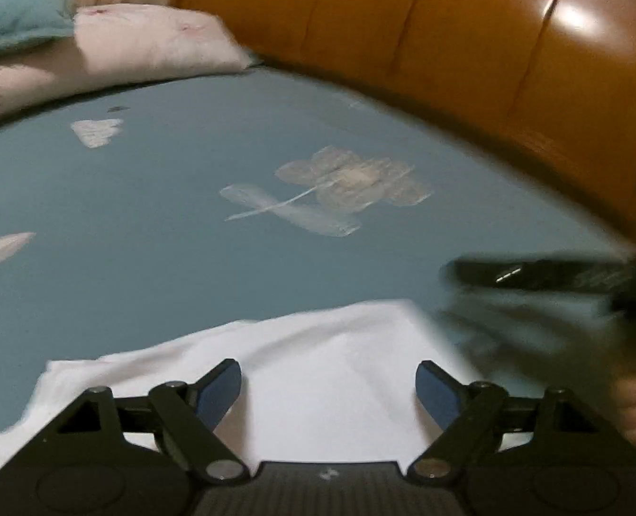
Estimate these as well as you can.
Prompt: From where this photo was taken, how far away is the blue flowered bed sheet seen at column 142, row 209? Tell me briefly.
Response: It's roughly 0.275 m from the lens.

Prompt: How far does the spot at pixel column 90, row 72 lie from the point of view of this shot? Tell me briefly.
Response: It's about 0.506 m away.

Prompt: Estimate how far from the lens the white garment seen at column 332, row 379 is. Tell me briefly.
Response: About 0.155 m.

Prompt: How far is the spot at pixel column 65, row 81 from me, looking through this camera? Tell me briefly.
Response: Roughly 0.475 m.

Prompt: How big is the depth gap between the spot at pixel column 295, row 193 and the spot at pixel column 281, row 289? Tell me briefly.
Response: Around 0.103 m, I think.

